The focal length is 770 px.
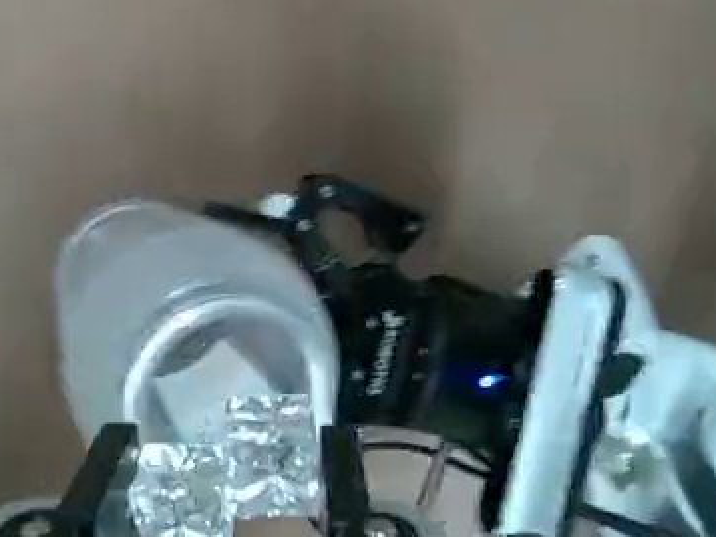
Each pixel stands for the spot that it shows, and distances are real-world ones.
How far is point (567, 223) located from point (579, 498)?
0.26 metres

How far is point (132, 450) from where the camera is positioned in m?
0.14

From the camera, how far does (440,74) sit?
1.632 ft

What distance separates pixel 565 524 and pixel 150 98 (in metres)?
0.30

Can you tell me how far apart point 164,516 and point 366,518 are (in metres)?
0.05

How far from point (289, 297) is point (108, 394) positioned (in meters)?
0.07

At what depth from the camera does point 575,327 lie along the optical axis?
32.3cm

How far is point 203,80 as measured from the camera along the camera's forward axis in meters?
0.43

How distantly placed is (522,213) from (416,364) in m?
0.20

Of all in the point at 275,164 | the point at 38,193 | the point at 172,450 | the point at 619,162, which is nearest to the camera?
the point at 172,450

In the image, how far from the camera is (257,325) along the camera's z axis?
0.836 ft

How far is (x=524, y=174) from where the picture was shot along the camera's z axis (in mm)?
532

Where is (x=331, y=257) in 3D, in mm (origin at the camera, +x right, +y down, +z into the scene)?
(-14, -6, 374)

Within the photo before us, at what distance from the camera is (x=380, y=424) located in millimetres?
389

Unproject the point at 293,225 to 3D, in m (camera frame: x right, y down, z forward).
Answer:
(-0.031, -0.021, 0.369)

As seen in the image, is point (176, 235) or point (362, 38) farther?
point (362, 38)

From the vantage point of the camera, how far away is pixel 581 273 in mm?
328

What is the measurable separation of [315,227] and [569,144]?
0.812ft

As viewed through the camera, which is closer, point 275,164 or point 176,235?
point 176,235

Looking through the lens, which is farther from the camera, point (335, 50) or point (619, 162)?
point (619, 162)

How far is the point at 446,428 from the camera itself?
1.277 feet

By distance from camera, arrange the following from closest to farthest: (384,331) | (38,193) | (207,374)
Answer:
(207,374) → (384,331) → (38,193)

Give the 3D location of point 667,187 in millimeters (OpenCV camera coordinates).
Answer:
(222, -59, 583)
